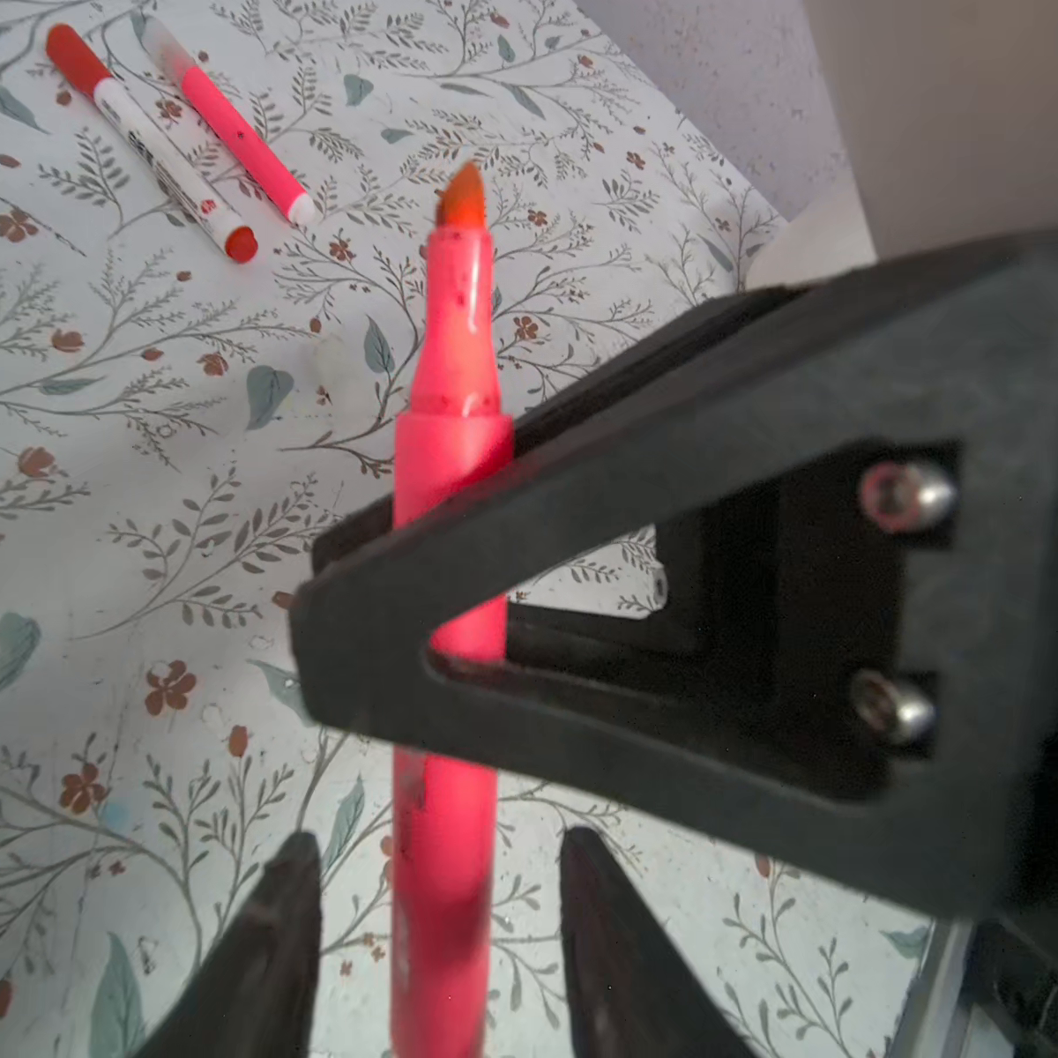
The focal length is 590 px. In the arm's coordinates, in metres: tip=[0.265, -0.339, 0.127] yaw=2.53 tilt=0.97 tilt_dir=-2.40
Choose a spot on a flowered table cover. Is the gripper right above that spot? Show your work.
Flowered table cover: at (18, 435)
Going straight down, the gripper lands at: (444, 864)
Error right in the picture ~ -0.127 m
Error up in the picture ~ 0.133 m
Picture right, in the arm's axes = (cos(yaw), sin(yaw)) = (cos(2.53), sin(2.53)) = (-0.819, 0.574)
Picture up, in the arm's axes = (-sin(yaw), cos(yaw)) = (-0.574, -0.819)
Move = error right * picture right + error up * picture up = -0.127 * (-0.819, 0.574) + 0.133 * (-0.574, -0.819) = (0.028, -0.182) m
Target = tip + move = (0.265, -0.339) + (0.028, -0.182) = (0.293, -0.521) m
Length of the move = sqrt(0.028**2 + (-0.182)**2) = 0.184 m
Lined up (within 0.02 m)? 0.184 >= 0.02, so no
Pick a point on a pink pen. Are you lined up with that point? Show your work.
Pink pen: at (271, 174)
Going straight down, the gripper lands at: (444, 864)
Error right in the picture ~ -0.055 m
Error up in the picture ~ 0.286 m
Picture right, in the arm's axes = (cos(yaw), sin(yaw)) = (cos(2.53), sin(2.53)) = (-0.819, 0.574)
Picture up, in the arm's axes = (-sin(yaw), cos(yaw)) = (-0.574, -0.819)
Move = error right * picture right + error up * picture up = -0.055 * (-0.819, 0.574) + 0.286 * (-0.574, -0.819) = (-0.119, -0.266) m
Target = tip + move = (0.265, -0.339) + (-0.119, -0.266) = (0.146, -0.605) m
Length of the move = sqrt((-0.119)**2 + (-0.266)**2) = 0.291 m
Lined up (within 0.02 m)? 0.291 >= 0.02, so no
